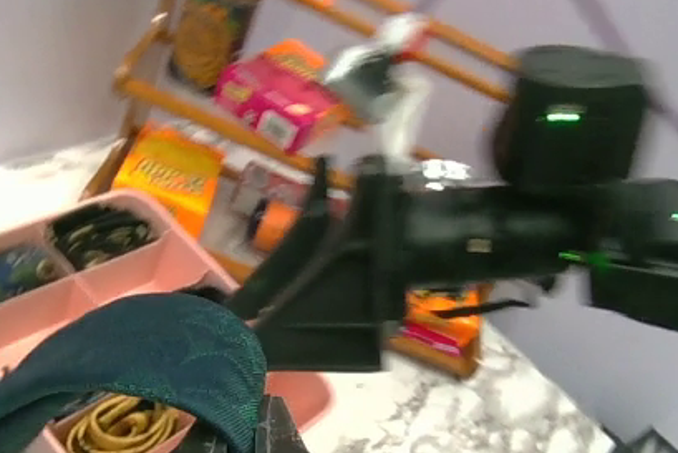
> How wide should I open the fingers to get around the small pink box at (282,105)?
Around 4.7 in, I'd say.
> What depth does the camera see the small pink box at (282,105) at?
The depth is 25.4 in.
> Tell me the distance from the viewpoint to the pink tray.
22.3 in or so.
